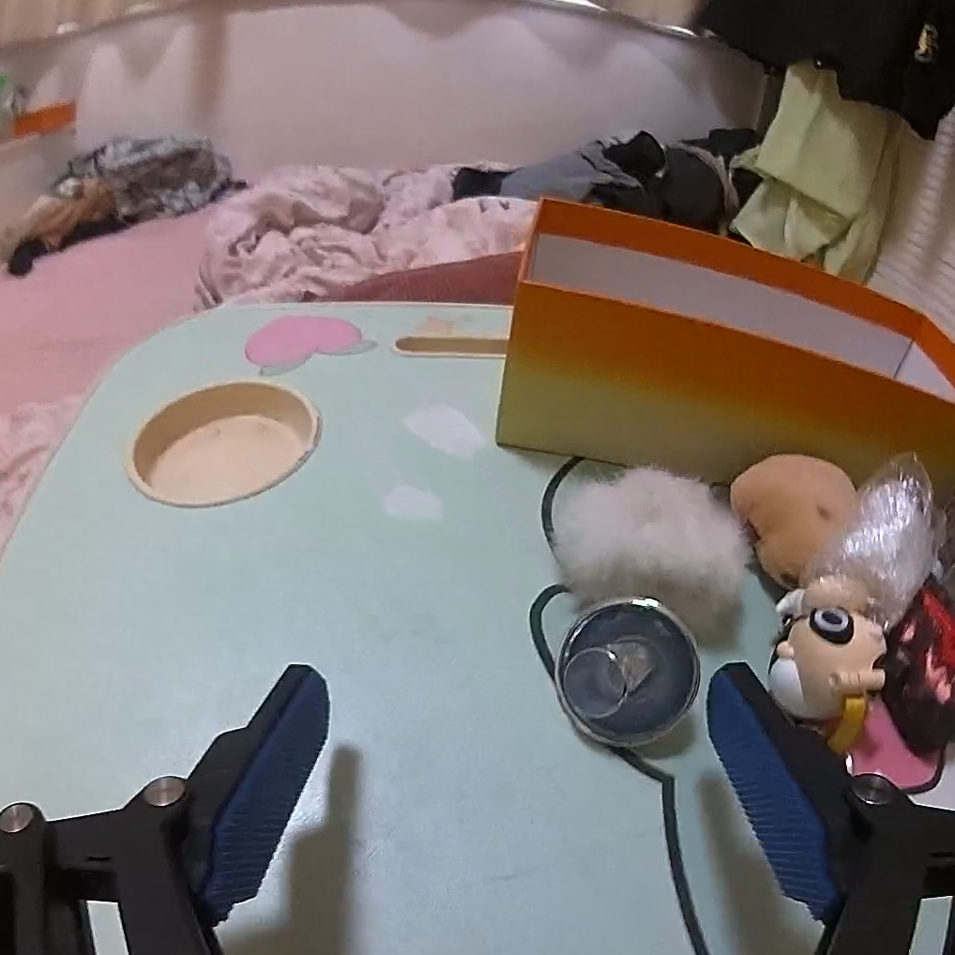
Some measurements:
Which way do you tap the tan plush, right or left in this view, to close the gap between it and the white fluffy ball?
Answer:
Left
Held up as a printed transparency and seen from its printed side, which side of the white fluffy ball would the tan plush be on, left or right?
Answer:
Right
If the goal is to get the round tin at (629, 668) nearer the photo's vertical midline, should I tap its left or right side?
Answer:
Right
